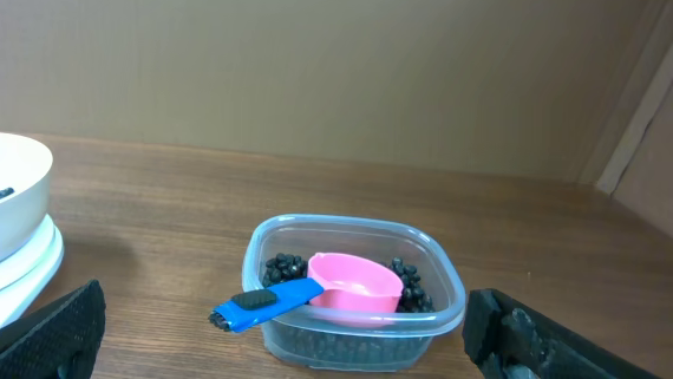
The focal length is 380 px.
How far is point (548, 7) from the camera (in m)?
0.541
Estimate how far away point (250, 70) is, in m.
0.583
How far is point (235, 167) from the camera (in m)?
0.584
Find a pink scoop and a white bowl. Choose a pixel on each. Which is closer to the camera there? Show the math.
Pink scoop: pixel (340, 276), depth ≈ 32.4 cm
White bowl: pixel (0, 161), depth ≈ 36.7 cm
Depths: 32.4 < 36.7
Closer: pink scoop
